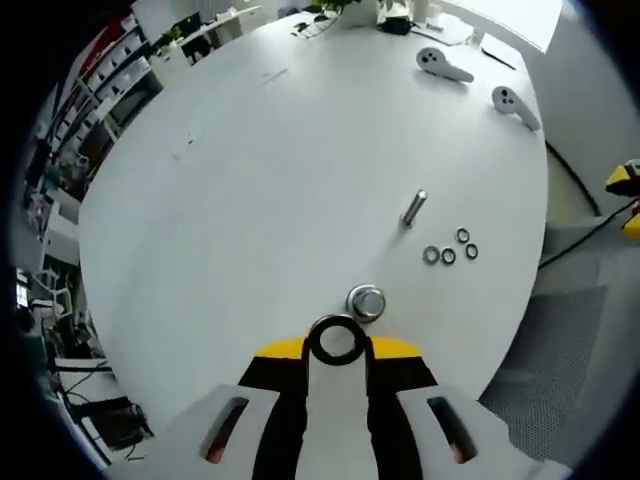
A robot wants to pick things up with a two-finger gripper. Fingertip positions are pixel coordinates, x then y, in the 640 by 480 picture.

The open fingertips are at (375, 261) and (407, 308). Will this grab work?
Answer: No

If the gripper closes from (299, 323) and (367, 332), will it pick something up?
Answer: No

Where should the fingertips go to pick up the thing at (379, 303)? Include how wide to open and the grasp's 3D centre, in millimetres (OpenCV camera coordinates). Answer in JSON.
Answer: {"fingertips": [[352, 268], [376, 337]], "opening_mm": 74, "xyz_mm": [30, 57, 199]}

